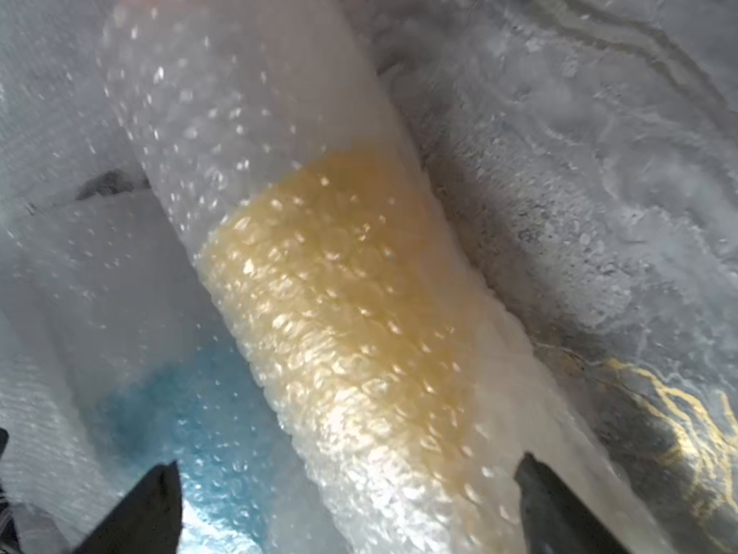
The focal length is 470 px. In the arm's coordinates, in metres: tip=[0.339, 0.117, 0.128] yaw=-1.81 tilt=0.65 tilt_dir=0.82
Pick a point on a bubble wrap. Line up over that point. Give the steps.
Bubble wrap: pixel (413, 396)
Going straight down, the gripper lands at: (476, 371)
Offset right in the picture ≈ -0.015 m
Offset up in the picture ≈ -0.007 m
Picture right, in the arm's axes = (cos(yaw), sin(yaw)) = (cos(-1.81), sin(-1.81)) = (-0.237, -0.972)
Picture up, in the arm's axes = (-sin(yaw), cos(yaw)) = (0.972, -0.237)
Move = offset right × picture right + offset up × picture up = -0.015 × (-0.237, -0.972) + (-0.007) × (0.972, -0.237) = (-0.003, 0.016) m
Target = tip + move = (0.339, 0.117) + (-0.003, 0.016) = (0.336, 0.133) m
Length of the move = √((-0.003)² + 0.016²) = 0.016 m
Lined up already (within 0.02 m)? 0.016 < 0.02, so yes
